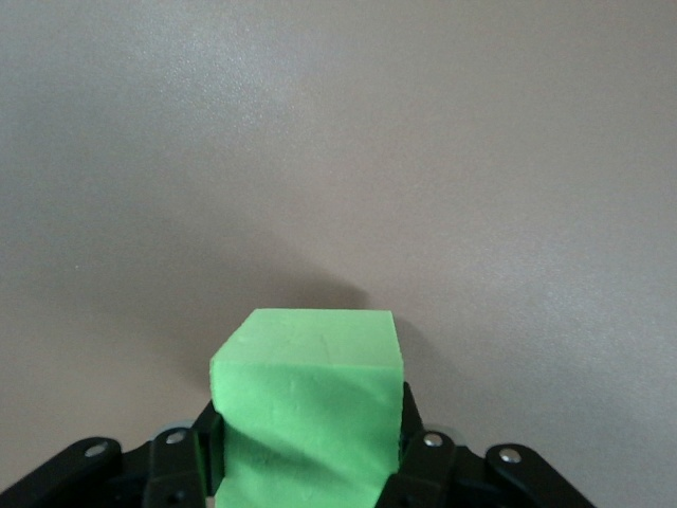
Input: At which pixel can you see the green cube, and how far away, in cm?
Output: (x=310, y=409), 12.3 centimeters
